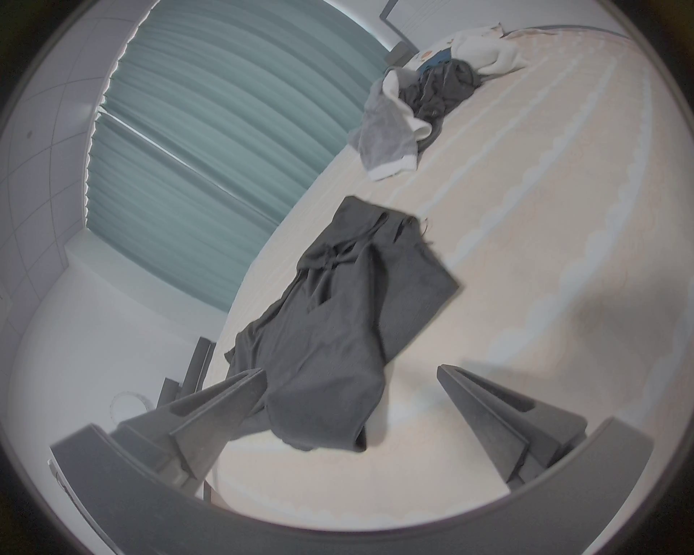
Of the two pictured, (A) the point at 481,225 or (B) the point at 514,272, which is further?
(A) the point at 481,225

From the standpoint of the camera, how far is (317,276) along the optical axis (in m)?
0.283

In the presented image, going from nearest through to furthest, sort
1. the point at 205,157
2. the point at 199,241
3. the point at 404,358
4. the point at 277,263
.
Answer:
1. the point at 404,358
2. the point at 277,263
3. the point at 205,157
4. the point at 199,241

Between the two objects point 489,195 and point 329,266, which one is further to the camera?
point 329,266

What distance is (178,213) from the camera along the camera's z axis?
1.408 metres

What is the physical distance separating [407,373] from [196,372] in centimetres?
260.9

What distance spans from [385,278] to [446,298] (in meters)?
0.068

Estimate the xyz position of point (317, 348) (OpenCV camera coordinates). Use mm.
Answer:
(-32, 79, 201)

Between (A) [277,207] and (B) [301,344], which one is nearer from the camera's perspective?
(B) [301,344]

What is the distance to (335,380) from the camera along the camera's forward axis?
156mm

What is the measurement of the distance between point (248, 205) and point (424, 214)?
1721mm

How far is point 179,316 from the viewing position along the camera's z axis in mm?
1853

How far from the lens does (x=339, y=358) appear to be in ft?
0.547

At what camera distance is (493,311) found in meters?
0.096

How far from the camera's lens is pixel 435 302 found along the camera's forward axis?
129 mm

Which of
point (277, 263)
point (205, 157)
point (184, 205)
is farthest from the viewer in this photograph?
point (184, 205)

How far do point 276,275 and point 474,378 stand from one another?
0.537 m

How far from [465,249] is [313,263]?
21.0 centimetres

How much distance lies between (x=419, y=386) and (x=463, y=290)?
7.1cm

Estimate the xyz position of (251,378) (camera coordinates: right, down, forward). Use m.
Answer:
(-0.045, 0.048, 0.077)

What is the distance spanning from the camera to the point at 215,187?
1.336m

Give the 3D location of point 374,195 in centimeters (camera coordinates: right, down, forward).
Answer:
(4.8, -14.0, 30.1)

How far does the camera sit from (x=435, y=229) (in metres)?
0.164
